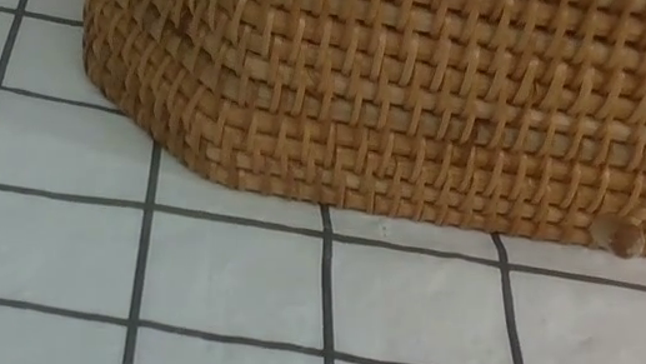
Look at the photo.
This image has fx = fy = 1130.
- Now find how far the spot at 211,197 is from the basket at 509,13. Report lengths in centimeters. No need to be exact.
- 9cm
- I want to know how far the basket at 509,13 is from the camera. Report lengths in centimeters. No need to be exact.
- 28cm
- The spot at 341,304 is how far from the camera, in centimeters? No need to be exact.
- 29cm
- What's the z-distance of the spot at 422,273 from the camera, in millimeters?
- 305mm
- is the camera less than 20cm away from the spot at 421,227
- no
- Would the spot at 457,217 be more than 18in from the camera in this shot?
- no
